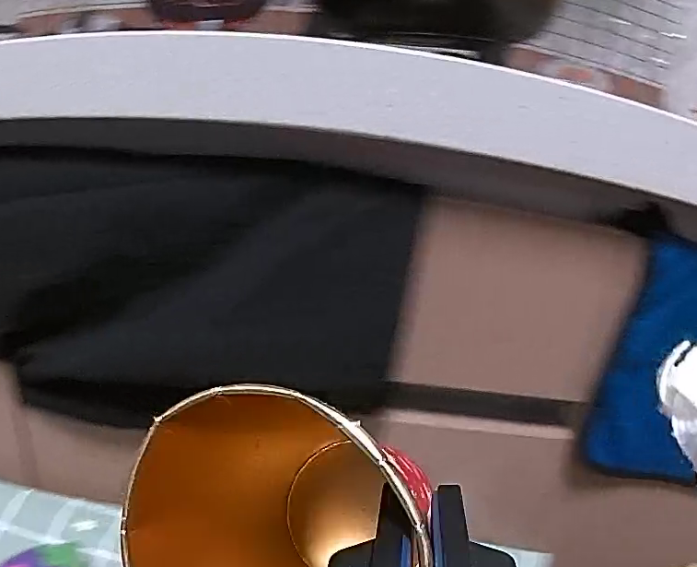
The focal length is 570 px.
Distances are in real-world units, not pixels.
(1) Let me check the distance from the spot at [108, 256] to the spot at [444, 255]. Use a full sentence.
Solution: Measured in 3D, the distance from the spot at [108, 256] to the spot at [444, 255] is 217 mm.
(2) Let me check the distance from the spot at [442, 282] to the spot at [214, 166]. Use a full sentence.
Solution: Measured in 3D, the distance from the spot at [442, 282] to the spot at [214, 166] is 164 mm.
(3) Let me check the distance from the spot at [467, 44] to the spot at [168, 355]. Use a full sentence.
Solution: Measured in 3D, the distance from the spot at [467, 44] to the spot at [168, 355] is 434 mm.
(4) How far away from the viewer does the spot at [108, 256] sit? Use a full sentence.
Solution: Along the camera's viewing axis, the spot at [108, 256] is 347 mm out.
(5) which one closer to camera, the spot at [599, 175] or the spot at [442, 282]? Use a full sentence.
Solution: Of the spot at [599, 175] and the spot at [442, 282], the one in front from the camera's view is the spot at [599, 175].
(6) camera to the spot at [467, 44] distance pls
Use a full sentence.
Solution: The distance between the lens and the spot at [467, 44] is 558 mm.
